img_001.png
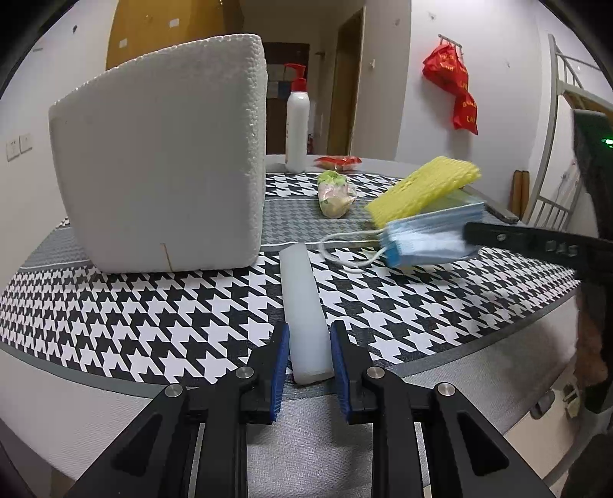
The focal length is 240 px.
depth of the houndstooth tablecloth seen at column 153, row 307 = 13.8 centimeters
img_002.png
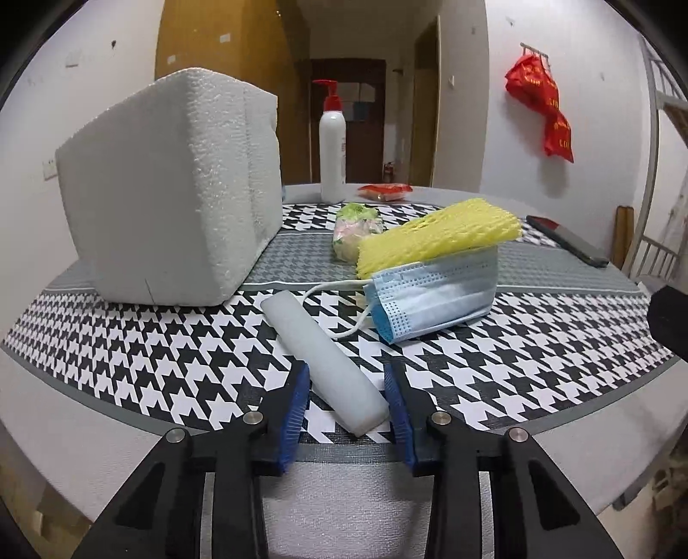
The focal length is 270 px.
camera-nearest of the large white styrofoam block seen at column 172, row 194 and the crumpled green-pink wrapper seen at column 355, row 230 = the large white styrofoam block
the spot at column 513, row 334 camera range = 14.9 centimeters
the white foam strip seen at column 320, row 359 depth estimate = 11.9 centimeters
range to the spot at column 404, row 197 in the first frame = 19.6 centimeters
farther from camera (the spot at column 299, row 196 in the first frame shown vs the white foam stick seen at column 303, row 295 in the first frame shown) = the spot at column 299, row 196 in the first frame shown
